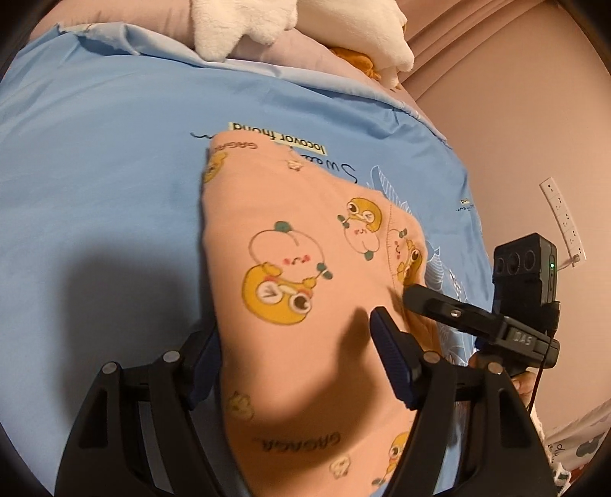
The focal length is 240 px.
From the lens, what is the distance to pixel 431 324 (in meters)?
0.155

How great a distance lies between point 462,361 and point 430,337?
154 millimetres

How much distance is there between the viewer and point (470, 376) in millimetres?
61

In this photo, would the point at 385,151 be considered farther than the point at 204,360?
Yes

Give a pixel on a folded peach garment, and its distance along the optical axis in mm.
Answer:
(305, 290), 107 mm

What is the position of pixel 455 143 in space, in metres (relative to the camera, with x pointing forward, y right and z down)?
(1.015, 0.840, -0.598)

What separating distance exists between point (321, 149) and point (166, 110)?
158mm

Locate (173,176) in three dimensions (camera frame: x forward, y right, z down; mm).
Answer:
(120, -79, -45)

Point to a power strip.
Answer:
(564, 221)

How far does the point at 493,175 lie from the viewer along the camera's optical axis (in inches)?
33.69

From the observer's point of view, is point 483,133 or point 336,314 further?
point 483,133

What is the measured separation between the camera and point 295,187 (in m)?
0.134

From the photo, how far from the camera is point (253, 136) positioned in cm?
14.0

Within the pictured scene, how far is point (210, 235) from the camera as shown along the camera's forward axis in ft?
0.338

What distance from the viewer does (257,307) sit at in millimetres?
92

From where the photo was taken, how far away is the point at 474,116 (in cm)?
88.6

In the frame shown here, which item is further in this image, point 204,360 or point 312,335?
point 312,335

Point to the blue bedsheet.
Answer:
(95, 172)

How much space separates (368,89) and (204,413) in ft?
1.289

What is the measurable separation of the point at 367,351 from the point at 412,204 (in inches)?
10.91
